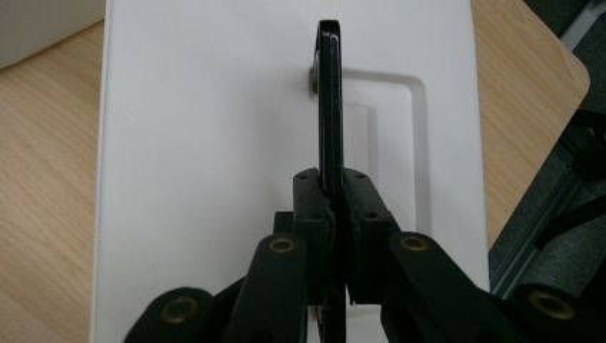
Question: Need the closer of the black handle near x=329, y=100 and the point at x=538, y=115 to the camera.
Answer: the black handle near x=329, y=100

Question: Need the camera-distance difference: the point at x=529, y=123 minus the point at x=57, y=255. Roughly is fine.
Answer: approximately 4 inches

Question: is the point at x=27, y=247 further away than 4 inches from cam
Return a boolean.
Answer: true

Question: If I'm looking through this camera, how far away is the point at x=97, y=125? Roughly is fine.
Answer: approximately 9 inches

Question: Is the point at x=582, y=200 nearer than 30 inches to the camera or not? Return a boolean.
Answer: false

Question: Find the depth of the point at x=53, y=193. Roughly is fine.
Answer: approximately 9 inches

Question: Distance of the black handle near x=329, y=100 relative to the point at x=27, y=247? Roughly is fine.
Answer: approximately 9 inches

